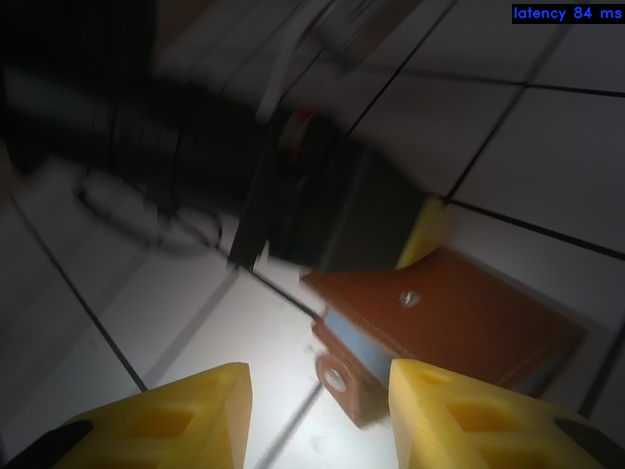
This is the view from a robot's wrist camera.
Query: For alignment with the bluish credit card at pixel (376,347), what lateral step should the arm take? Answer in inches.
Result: For the bluish credit card at pixel (376,347): 0.9 inches to the right.
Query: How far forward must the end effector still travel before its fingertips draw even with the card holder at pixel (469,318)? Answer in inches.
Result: 1.9 inches along the approach axis.
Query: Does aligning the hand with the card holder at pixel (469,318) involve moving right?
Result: Yes
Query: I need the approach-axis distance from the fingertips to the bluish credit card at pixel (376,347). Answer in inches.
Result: Around 1.8 inches to go.
